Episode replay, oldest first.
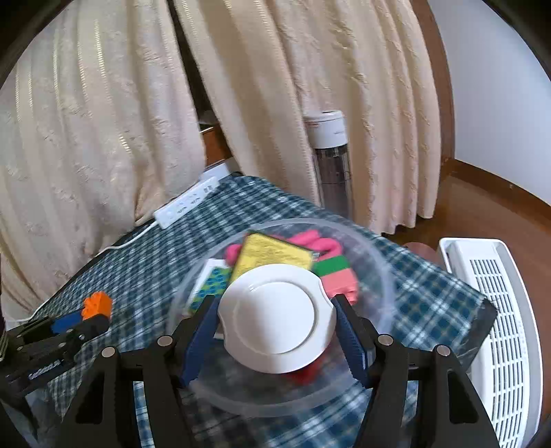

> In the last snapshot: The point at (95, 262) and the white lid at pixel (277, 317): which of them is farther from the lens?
point at (95, 262)
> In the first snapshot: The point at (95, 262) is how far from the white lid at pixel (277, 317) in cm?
64.5
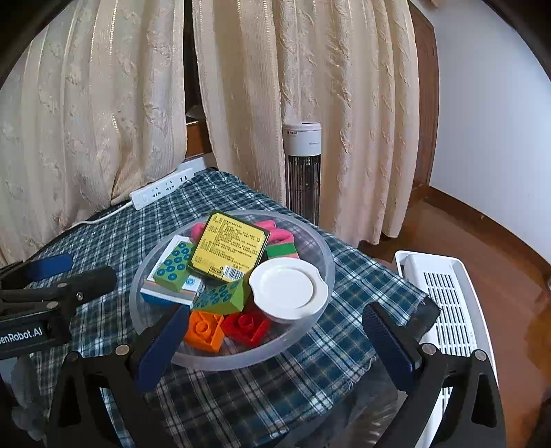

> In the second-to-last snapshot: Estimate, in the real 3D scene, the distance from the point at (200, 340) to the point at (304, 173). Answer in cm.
53.4
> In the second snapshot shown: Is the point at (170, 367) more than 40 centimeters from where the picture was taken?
No.
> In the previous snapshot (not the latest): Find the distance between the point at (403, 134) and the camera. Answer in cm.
82.1
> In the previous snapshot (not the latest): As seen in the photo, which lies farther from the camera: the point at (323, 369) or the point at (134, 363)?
point at (323, 369)
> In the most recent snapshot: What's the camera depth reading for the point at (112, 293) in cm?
22.9
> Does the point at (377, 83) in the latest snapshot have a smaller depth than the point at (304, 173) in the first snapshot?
No.
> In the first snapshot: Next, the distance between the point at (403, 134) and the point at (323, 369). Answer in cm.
110.0
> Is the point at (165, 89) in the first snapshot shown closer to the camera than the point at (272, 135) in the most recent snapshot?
Yes.
